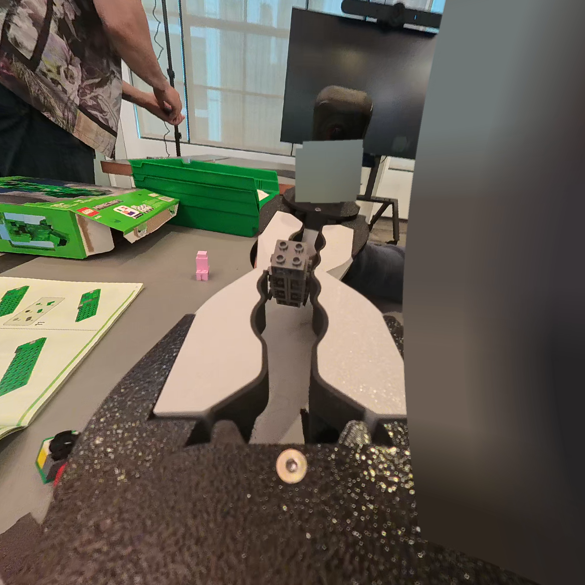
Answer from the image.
how much further back is the point at (336, 84) compared to the point at (119, 232)
Answer in feet.
6.1
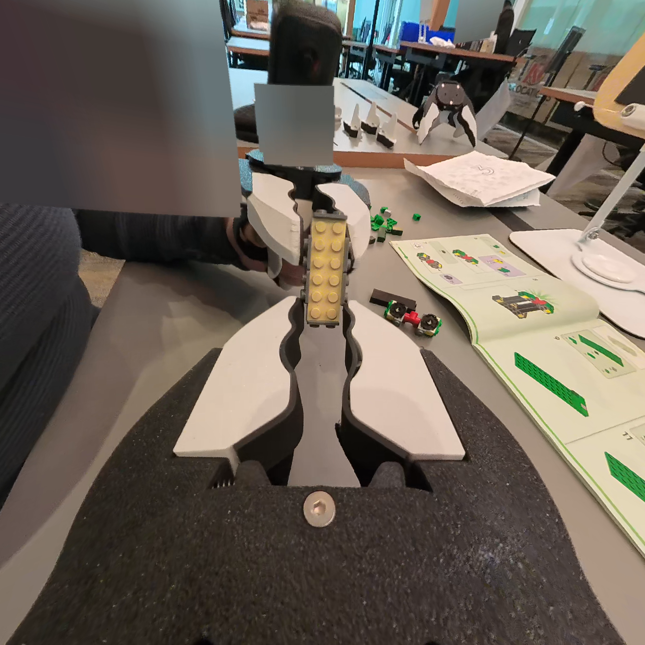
how much further back is the point at (530, 239) compared to the point at (247, 255)
Answer in feet.
0.6
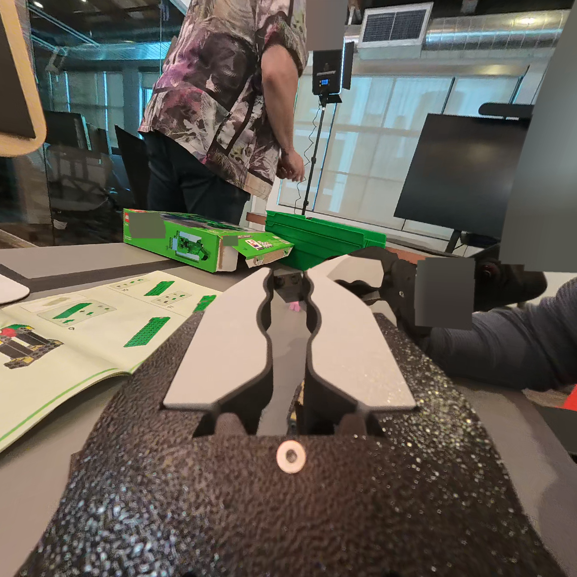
how much further back is the point at (59, 4) compared to the point at (541, 451)
Answer in feet.
10.4
